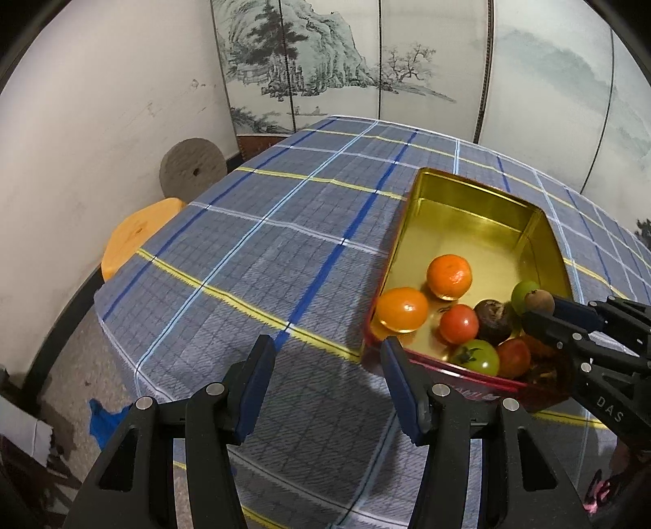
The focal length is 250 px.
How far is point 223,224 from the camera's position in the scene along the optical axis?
29.1cm

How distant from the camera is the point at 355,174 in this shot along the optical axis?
35.3cm

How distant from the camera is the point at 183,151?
3.809 feet

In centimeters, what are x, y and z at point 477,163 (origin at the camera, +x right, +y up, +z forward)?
(30.0, 22.2, 39.3)

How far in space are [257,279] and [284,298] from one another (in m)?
0.035

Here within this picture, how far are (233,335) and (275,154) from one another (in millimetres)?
356

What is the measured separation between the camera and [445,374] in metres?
0.124

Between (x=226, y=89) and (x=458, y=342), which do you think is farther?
(x=226, y=89)

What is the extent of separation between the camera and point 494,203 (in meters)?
0.252

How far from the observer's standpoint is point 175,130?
3.625 feet

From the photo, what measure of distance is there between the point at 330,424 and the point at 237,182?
35.7 cm

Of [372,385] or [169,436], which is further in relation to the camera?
[372,385]

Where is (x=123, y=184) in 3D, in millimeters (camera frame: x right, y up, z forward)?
(-1101, 494, 962)

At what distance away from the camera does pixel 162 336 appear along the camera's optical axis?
0.193 meters

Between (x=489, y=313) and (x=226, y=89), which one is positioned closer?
(x=489, y=313)

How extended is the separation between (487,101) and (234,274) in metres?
0.932

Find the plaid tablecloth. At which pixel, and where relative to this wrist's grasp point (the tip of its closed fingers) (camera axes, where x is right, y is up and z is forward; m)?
(243, 252), offset (-0.087, 0.059, 0.125)

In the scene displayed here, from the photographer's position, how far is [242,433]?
6.3 centimetres
